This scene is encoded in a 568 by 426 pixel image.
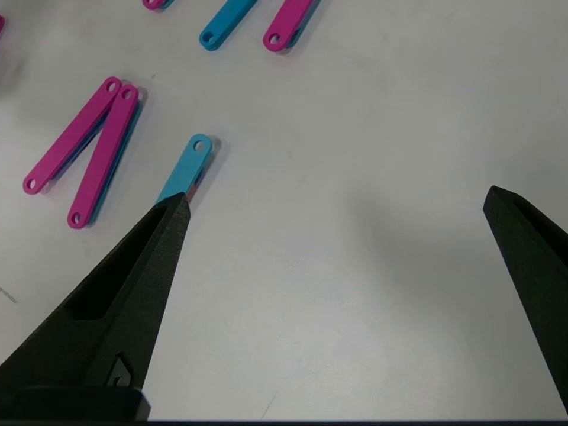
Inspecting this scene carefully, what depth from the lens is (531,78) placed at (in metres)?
0.241

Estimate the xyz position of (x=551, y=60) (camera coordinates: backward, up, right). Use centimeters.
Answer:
(-23.9, 9.9, 17.3)

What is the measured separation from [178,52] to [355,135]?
6.97 inches

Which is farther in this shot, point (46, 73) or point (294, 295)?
point (46, 73)

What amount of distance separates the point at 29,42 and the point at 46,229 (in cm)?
20.0

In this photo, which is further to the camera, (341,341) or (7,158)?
(7,158)

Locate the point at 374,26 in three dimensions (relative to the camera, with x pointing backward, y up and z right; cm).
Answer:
(-28.4, 13.9, 6.8)

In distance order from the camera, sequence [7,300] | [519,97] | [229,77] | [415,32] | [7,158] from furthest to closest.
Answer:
[7,158] → [7,300] → [229,77] → [415,32] → [519,97]

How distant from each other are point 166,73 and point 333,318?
248 millimetres

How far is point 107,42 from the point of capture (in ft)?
1.212

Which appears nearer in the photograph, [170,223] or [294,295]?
[170,223]

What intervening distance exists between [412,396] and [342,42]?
0.822 feet

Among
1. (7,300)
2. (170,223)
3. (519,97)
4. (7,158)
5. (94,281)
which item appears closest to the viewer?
(94,281)

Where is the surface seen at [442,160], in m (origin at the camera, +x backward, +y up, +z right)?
(-0.250, 0.035, 0.105)

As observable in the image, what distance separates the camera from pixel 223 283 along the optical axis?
28.4 cm

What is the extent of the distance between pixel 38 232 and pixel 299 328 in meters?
0.254

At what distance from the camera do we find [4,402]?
6.5 cm

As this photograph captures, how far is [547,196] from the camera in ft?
0.737

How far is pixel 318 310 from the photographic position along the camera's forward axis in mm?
257

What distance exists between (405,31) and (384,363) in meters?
0.231

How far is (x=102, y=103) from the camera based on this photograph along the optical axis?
1.117ft

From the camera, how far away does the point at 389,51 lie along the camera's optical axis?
277 millimetres

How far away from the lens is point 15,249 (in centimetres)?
35.9
